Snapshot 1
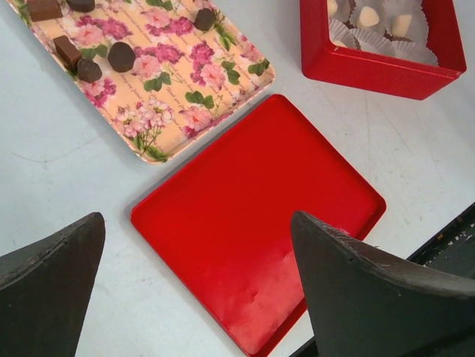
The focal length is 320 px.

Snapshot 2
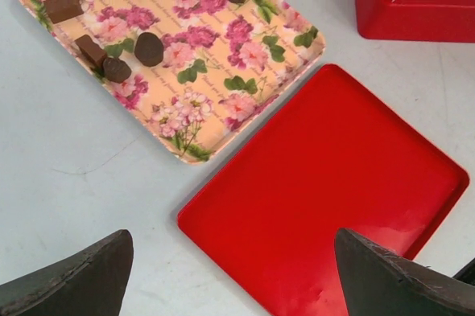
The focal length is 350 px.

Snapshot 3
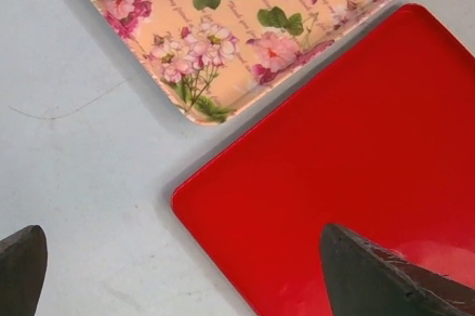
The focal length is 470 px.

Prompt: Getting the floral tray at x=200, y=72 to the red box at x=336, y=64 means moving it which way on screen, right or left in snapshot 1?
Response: right

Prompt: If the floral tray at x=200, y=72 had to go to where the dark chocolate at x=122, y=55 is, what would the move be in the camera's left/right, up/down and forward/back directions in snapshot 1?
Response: left by 9.0 centimetres; up by 0.7 centimetres; back by 3.8 centimetres

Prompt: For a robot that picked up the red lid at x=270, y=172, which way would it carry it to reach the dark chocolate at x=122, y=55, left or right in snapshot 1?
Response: left

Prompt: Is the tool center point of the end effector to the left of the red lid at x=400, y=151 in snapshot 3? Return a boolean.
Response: true

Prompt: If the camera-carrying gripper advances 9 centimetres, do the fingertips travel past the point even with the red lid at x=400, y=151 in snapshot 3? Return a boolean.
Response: false

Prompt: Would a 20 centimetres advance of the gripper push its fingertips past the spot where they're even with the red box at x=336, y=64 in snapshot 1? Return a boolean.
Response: false

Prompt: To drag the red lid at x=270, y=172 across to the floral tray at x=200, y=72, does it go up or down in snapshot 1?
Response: up

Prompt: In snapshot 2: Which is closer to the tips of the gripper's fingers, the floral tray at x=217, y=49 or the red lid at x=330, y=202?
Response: the red lid

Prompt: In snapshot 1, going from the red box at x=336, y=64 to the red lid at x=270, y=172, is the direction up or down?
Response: down

